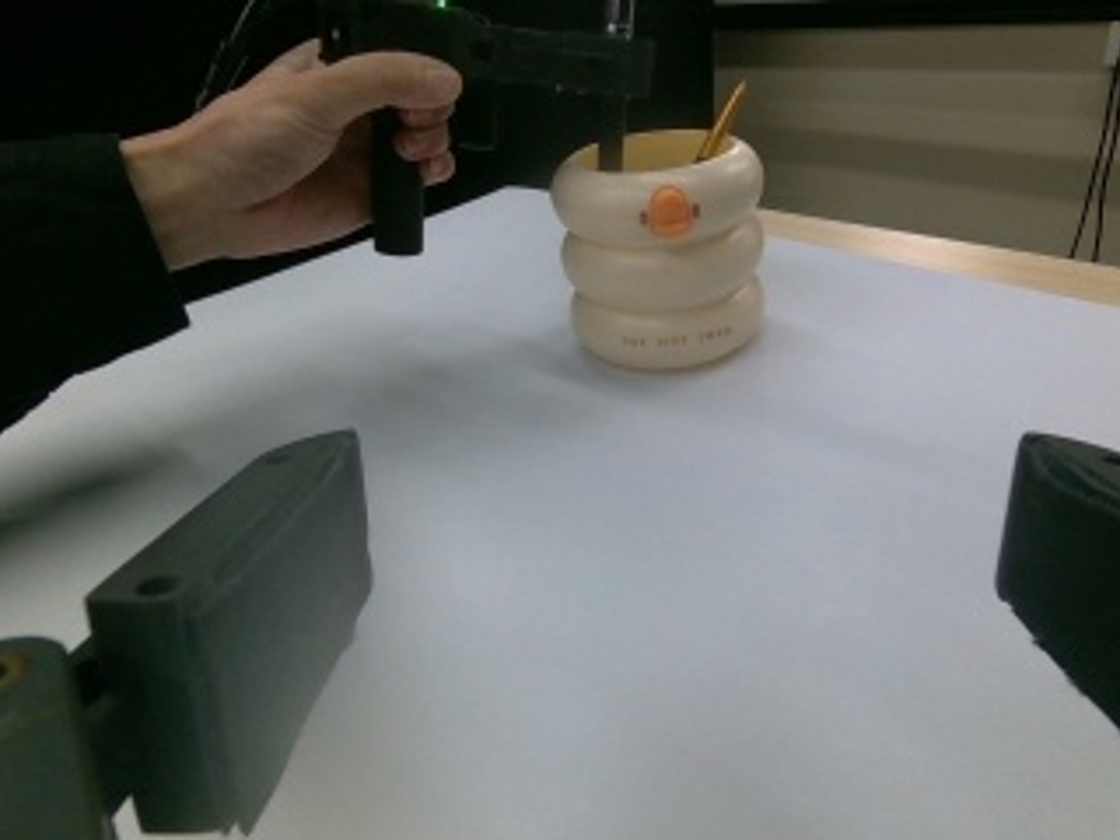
For the cup at 663,243, is its width over 4.8 centimeters? Yes or no?
Answer: yes
What depth would a depth sensor at the camera report for the cup at 663,243?
Answer: It's about 33.8 centimeters away.
